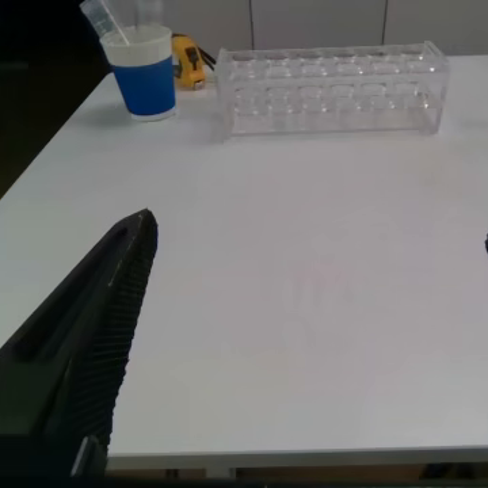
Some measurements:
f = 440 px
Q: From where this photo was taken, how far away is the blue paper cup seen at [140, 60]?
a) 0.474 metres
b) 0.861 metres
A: a
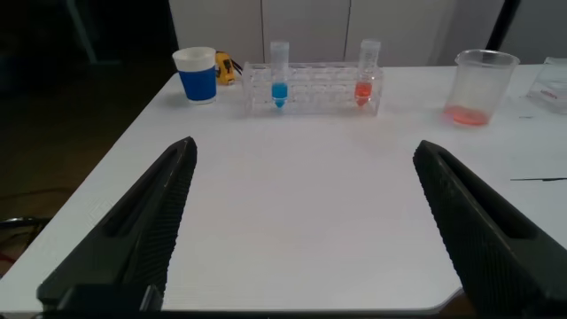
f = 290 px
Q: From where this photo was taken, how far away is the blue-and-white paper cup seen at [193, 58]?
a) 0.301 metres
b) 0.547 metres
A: b
